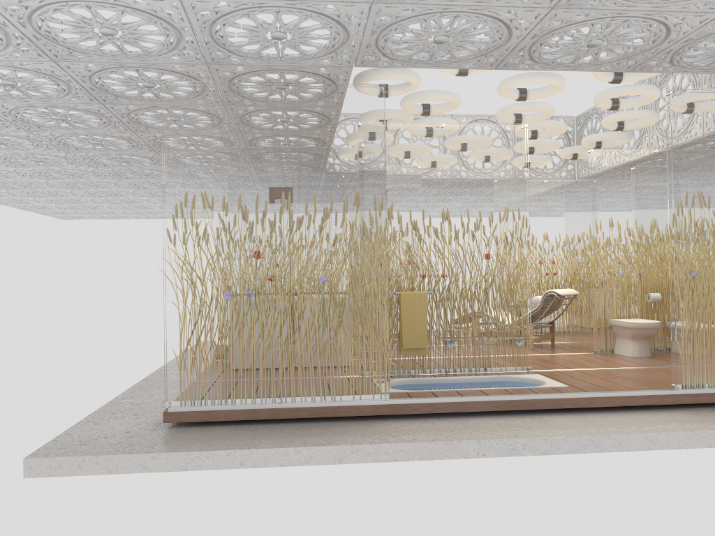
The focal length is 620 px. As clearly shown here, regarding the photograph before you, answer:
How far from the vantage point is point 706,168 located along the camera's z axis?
5384 millimetres

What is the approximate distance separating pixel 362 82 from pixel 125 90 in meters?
2.29

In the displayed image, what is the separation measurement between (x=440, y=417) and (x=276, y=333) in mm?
1541

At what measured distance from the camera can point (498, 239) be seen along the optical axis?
6.48 m

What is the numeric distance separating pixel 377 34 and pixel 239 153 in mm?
1425

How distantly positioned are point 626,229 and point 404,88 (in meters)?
3.52

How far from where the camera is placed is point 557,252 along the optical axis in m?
10.4

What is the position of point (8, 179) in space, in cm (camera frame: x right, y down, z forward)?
(-608, -154, 1078)

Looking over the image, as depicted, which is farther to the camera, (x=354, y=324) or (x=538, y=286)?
(x=538, y=286)

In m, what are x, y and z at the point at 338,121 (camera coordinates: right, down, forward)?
(-0.15, -1.20, 5.08)

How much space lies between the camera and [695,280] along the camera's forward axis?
5357 millimetres

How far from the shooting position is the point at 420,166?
641 cm

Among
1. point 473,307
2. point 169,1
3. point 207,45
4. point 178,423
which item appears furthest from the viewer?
point 473,307

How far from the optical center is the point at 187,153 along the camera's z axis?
16.2 ft

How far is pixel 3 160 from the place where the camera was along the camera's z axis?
29.8 feet

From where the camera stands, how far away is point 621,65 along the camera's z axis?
529 cm

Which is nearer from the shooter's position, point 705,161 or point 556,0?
point 556,0

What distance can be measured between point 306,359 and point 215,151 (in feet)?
6.02

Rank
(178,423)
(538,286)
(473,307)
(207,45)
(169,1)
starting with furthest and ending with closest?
(538,286) → (473,307) → (178,423) → (207,45) → (169,1)

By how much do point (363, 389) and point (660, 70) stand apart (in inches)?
149

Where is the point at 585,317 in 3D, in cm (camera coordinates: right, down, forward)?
(385, 83, 1046)

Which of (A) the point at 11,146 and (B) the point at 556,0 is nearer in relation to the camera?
(B) the point at 556,0

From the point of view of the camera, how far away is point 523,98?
6.97 m
